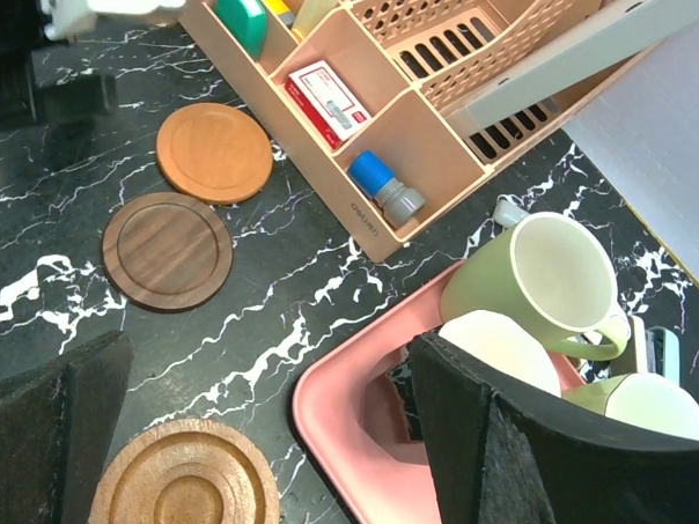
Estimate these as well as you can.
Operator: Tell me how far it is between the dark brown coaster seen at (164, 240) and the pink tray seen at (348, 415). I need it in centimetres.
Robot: about 17.7 cm
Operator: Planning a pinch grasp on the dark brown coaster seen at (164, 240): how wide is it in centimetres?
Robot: about 8.8 cm
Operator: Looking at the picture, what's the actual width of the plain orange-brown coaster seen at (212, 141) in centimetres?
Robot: about 8.9 cm
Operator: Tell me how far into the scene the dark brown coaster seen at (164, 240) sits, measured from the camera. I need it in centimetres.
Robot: about 35.1 cm
